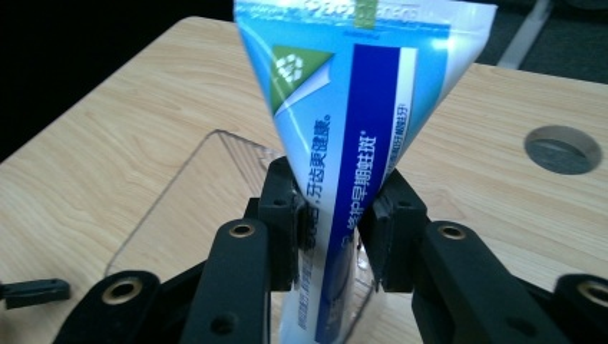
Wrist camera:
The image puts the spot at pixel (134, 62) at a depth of 47 centimetres.
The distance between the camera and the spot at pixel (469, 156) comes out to 26 centimetres.
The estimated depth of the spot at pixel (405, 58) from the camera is 7 centimetres.
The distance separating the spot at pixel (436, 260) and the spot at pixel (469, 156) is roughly 22 centimetres.
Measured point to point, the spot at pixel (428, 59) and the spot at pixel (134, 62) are 52 centimetres apart.
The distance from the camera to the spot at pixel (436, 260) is 6 centimetres.
